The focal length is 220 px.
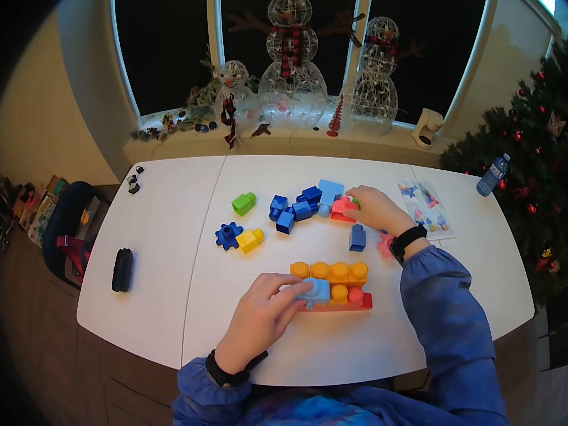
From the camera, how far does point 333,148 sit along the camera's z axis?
4.282 ft

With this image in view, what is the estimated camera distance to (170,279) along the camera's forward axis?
1.381 feet

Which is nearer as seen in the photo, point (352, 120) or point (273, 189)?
point (273, 189)

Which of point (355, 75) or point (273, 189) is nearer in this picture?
point (273, 189)

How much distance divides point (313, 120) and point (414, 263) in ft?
3.925

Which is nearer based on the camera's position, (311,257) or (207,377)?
(207,377)

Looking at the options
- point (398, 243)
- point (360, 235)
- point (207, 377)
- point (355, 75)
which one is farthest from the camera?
point (355, 75)

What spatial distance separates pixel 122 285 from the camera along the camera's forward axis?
392 mm

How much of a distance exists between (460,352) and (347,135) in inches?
51.90

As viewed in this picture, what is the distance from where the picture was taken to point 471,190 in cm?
55.5

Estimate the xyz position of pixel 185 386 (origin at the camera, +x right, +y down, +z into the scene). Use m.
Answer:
(-0.160, 0.255, 0.225)

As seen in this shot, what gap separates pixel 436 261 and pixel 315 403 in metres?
0.338

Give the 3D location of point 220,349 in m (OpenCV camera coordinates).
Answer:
(-0.095, 0.187, 0.252)

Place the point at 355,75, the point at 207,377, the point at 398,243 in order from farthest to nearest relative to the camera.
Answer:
the point at 355,75
the point at 398,243
the point at 207,377

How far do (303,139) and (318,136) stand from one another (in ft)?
0.315

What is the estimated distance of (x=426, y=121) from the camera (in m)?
1.130

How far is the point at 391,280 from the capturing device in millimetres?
404

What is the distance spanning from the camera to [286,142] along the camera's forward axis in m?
1.293

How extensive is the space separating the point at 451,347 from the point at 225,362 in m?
0.310

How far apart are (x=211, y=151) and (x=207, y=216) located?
35.28 inches

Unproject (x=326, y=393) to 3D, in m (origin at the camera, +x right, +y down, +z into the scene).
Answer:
(0.072, 0.373, 0.332)

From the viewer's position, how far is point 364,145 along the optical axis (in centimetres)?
129.9

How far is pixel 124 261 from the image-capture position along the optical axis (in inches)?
16.71
